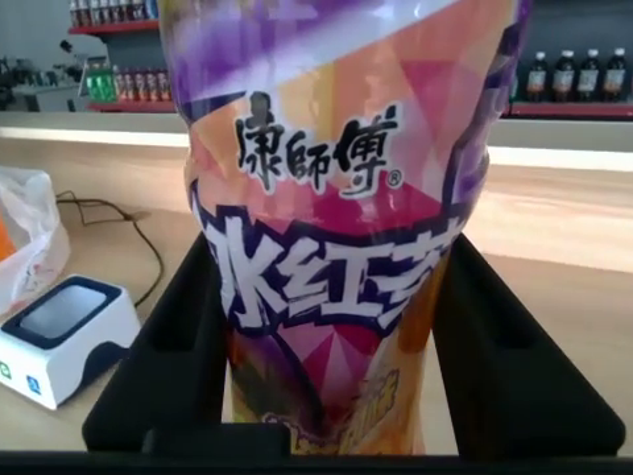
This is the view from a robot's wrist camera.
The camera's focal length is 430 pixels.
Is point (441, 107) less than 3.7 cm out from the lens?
No
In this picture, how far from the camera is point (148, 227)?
Approx. 73.3 cm
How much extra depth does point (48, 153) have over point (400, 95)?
Approx. 78.0 cm
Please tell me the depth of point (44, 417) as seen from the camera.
Approx. 37.8 cm
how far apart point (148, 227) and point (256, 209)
Approx. 71.5 cm
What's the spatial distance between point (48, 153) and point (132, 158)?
Approx. 21.5 cm
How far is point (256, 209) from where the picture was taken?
Approx. 7.4 cm
